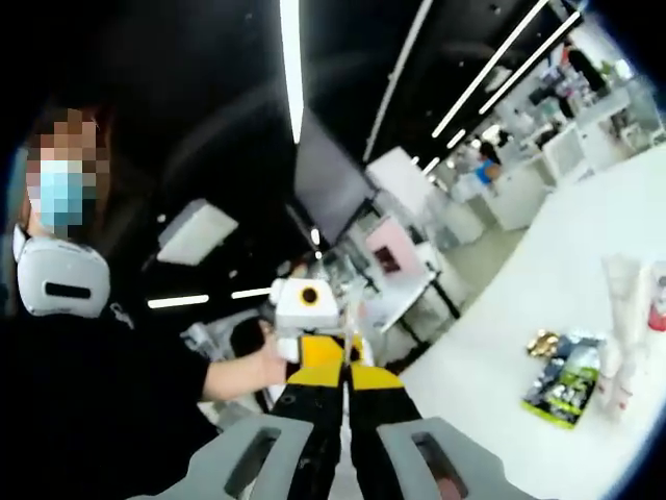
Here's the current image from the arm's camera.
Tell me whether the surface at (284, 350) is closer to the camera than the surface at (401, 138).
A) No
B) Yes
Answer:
B) Yes
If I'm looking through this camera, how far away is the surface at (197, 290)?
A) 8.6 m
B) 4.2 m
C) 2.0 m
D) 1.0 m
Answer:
B) 4.2 m
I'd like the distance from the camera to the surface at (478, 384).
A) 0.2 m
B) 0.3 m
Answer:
B) 0.3 m
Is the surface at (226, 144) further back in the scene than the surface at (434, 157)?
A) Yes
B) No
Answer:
B) No
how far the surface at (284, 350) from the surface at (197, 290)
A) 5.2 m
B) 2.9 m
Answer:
A) 5.2 m
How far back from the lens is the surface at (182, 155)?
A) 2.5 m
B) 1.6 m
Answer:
B) 1.6 m
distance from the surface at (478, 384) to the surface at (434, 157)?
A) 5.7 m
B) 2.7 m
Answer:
A) 5.7 m
